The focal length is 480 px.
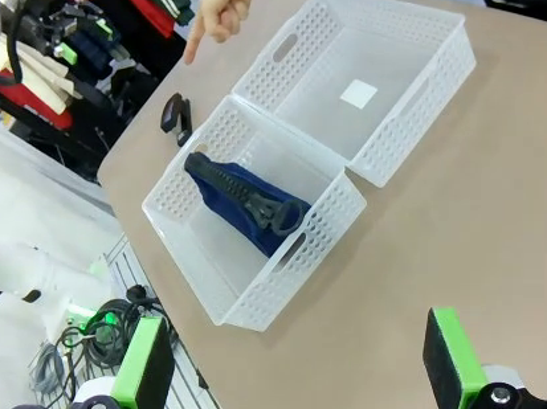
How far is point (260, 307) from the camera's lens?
514 millimetres

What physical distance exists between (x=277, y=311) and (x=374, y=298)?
0.119 metres

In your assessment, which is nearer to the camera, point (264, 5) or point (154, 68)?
point (264, 5)

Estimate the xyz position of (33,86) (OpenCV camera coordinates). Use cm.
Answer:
(-103.1, -49.5, 184.5)

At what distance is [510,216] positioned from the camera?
0.418 meters

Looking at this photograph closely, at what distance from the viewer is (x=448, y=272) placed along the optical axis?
0.435 metres

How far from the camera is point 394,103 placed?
578mm

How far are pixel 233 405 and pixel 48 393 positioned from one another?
0.727 m

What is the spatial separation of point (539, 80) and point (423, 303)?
27.4cm

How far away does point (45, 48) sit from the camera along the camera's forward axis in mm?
753

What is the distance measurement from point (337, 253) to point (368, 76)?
25.6cm

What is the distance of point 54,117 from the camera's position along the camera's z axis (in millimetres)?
2044

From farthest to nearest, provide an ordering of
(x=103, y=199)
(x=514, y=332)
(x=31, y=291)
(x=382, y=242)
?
(x=103, y=199) > (x=31, y=291) > (x=382, y=242) > (x=514, y=332)

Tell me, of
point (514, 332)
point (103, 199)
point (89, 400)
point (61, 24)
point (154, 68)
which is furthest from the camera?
point (103, 199)

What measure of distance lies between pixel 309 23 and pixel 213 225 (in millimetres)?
334

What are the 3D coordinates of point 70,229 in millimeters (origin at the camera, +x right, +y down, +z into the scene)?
(-930, 120, 2075)

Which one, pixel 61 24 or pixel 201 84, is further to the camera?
pixel 201 84

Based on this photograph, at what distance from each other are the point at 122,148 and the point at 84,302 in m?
0.347

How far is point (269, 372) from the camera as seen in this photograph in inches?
20.18

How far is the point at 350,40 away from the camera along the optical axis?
68.9 cm

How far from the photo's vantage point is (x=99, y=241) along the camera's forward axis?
2.184 m

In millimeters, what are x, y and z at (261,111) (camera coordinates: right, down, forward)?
(-16, -121, 619)

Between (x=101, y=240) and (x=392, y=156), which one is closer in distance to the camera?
(x=392, y=156)
